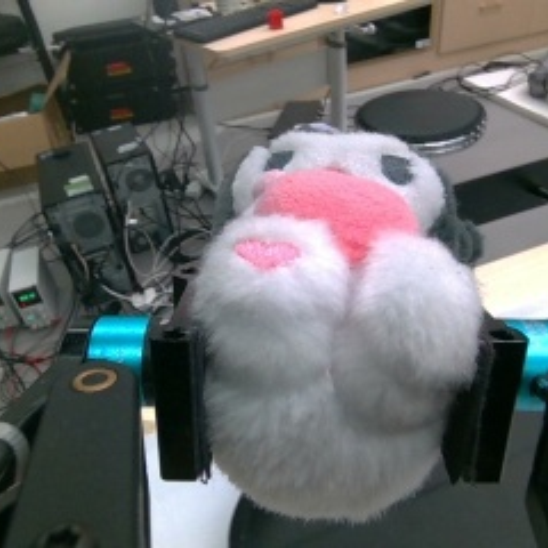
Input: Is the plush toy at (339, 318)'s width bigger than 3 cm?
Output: yes
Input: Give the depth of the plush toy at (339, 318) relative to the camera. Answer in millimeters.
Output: 73 mm, roughly.
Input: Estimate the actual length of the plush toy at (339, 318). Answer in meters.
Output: Maybe 0.07 m.
